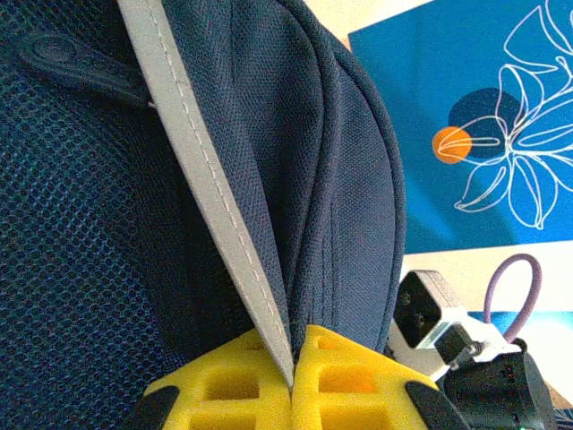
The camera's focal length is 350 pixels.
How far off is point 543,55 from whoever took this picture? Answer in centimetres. Roughly 50.8 centimetres.
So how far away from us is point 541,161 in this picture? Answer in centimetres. Roughly 54.4 centimetres.
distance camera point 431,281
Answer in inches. Roughly 9.4 inches.
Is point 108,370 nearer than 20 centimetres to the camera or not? Yes.
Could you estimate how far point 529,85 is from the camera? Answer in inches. Roughly 20.6 inches.
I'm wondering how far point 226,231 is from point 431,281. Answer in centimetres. Roughly 21.0 centimetres.
